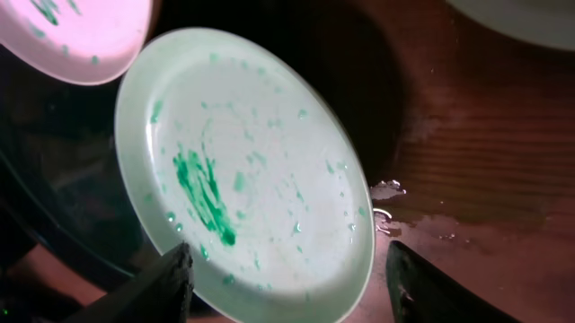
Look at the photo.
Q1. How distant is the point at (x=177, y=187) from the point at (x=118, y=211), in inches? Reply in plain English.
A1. Straight-line distance, the point at (x=118, y=211) to the point at (x=177, y=187): 3.8 in.

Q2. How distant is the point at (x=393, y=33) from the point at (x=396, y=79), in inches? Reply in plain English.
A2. Straight-line distance, the point at (x=396, y=79) to the point at (x=393, y=33): 0.8 in.

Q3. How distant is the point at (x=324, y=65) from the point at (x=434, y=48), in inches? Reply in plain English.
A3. Straight-line distance, the point at (x=434, y=48) to the point at (x=324, y=65): 2.1 in.

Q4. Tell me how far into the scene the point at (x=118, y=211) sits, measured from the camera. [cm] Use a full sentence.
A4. Along the camera's viewing axis, the point at (x=118, y=211) is 26.9 cm out.

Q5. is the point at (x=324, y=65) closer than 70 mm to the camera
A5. No.

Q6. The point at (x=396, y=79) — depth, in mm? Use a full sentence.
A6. The distance between the lens and the point at (x=396, y=79) is 145 mm.

